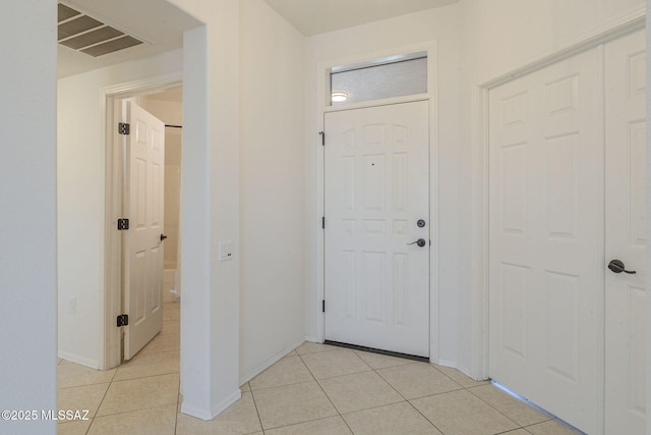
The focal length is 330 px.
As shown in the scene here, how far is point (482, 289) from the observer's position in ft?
7.58

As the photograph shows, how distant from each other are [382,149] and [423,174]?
0.41 meters

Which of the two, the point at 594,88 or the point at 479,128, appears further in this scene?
the point at 479,128

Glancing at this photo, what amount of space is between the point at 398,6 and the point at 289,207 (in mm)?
1810

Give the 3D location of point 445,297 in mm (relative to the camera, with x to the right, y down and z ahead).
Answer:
(932, 626, 2551)

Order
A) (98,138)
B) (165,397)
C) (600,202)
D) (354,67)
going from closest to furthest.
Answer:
(600,202), (165,397), (98,138), (354,67)

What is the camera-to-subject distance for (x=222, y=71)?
2.00 m

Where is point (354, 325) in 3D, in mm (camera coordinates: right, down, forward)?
(257, 956, 2900)

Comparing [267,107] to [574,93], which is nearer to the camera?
[574,93]

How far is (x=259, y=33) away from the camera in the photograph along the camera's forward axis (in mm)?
2459

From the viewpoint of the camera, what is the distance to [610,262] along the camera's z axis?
1624mm

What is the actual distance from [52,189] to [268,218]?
4.95 ft

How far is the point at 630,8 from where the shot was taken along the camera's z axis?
1.47m

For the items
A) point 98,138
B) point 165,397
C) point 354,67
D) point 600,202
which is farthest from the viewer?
point 354,67

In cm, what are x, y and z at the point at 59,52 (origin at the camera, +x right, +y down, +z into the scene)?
(-181, -112, 223)

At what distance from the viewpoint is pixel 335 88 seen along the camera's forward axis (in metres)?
3.04

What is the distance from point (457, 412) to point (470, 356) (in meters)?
0.52

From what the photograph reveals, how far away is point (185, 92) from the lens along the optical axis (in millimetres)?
1952

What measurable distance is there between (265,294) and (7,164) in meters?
1.78

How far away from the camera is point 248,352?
234 cm

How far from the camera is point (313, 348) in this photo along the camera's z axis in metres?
2.87

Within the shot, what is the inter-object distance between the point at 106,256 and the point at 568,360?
312cm

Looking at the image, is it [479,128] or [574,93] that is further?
[479,128]
